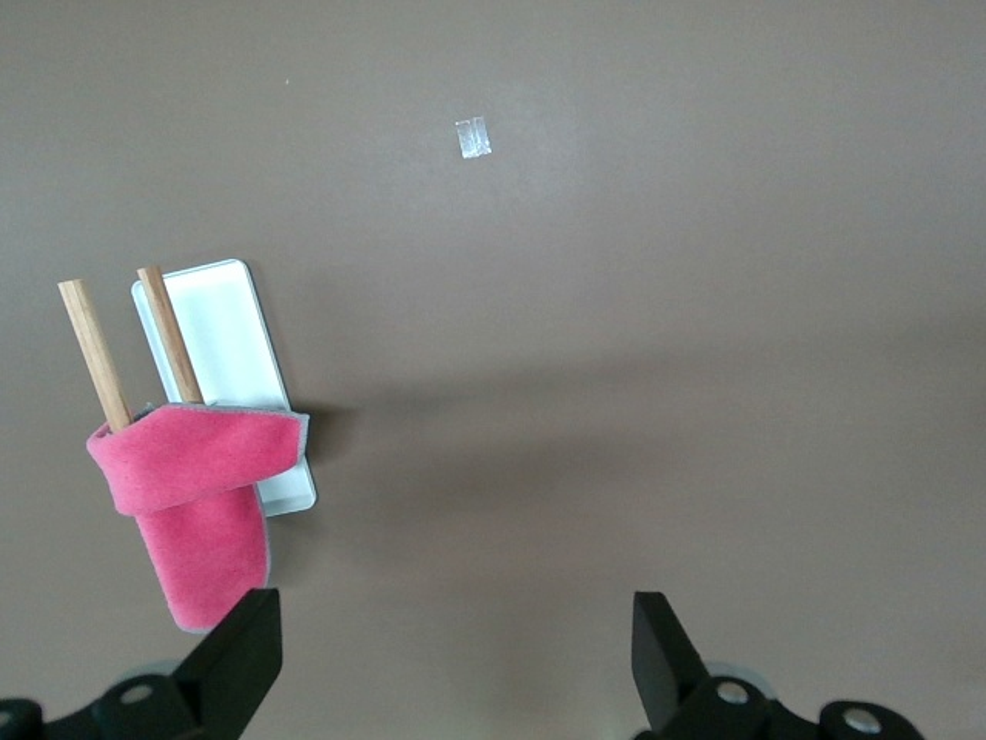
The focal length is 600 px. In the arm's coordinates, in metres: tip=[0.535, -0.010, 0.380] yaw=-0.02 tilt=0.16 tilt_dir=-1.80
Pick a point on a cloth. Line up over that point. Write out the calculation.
Cloth: pixel (182, 469)
Going straight down, the gripper lands at: (499, 344)
Error right in the picture ≈ -0.226 m
Error up in the picture ≈ -0.062 m
Picture right, in the arm's axes = (cos(yaw), sin(yaw)) = (cos(-0.02), sin(-0.02)) = (1.000, -0.020)
Picture up, in the arm's axes = (-sin(yaw), cos(yaw)) = (0.020, 1.000)
Move = error right × picture right + error up × picture up = -0.226 × (1.000, -0.020) + (-0.062) × (0.020, 1.000) = (-0.227, -0.057) m
Target = tip + move = (0.535, -0.010) + (-0.227, -0.057) = (0.308, -0.067) m
Distance to move = √((-0.227)² + (-0.057)²) = 0.234 m
Lined up to begin with (within 0.02 m)? 0.234 ≥ 0.02, so no
